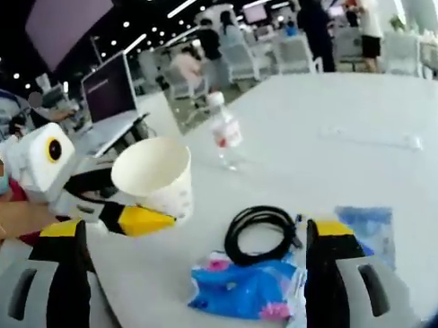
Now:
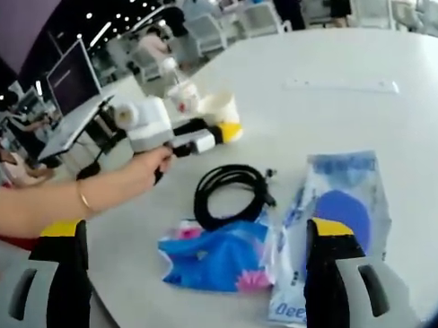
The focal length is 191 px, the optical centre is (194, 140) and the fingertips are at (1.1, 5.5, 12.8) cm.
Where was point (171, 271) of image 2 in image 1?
[197, 296]
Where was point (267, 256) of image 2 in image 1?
[290, 292]
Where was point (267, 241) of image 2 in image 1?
[294, 279]
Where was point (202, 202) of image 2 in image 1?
[233, 237]
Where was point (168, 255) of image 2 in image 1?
[197, 283]
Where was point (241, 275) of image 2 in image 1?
[266, 306]
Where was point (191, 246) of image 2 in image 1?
[223, 277]
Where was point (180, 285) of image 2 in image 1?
[205, 310]
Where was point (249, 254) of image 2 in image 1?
[276, 289]
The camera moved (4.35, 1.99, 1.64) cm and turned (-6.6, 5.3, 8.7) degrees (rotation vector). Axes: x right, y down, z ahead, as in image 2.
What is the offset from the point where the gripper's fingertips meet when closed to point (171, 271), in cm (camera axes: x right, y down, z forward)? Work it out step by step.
Same point in image 1: (197, 296)
Lens distortion: too large to triangulate
Depth by eye ≈ 18.9 cm
Right of the camera ≈ -2.8 cm
Down from the camera ≈ 15.8 cm
Offset = (right, down, depth) − fingertips = (-2.8, 15.8, 18.9) − (1.1, 5.5, 12.8) = (-3.9, 10.3, 6.1) cm
Would the fingertips close on that exact spot? no
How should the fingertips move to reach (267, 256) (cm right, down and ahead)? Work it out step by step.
Same point in image 1: (290, 292)
Lens distortion: too large to triangulate
Depth by eye ≈ 14.5 cm
Right of the camera ≈ 6.8 cm
Down from the camera ≈ 11.0 cm
Offset = (right, down, depth) − fingertips = (6.8, 11.0, 14.5) − (1.1, 5.5, 12.8) = (5.7, 5.5, 1.7) cm
Would the fingertips close on that exact spot? no
